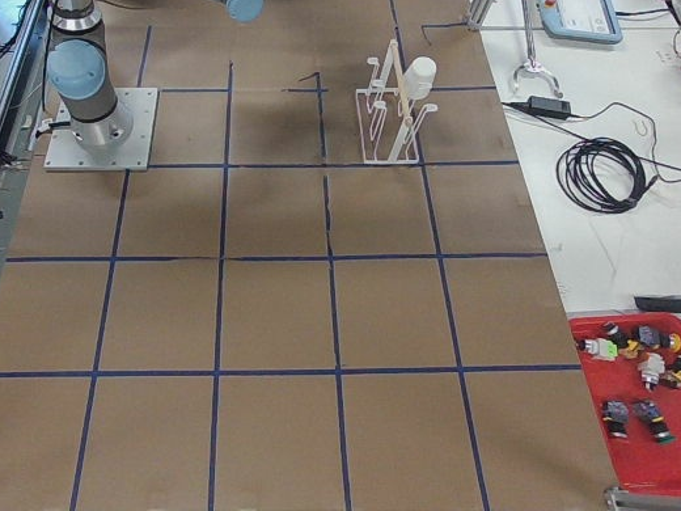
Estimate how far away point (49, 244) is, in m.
1.08
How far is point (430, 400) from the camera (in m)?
0.92
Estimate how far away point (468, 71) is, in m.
1.32
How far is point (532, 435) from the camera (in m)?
0.88
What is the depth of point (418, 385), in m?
0.93
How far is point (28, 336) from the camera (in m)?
0.98
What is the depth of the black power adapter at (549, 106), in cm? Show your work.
Actual size ≈ 11.3 cm
Edge pixels: (528, 103), (570, 110)
Size in pixels = √((570 − 528)² + (110 − 103)²) = 43 px
Focal length ≈ 480 px
Distance from the camera = focal length × actual size ÷ size in pixels = 480 × 11.3 ÷ 43 = 126.1 cm
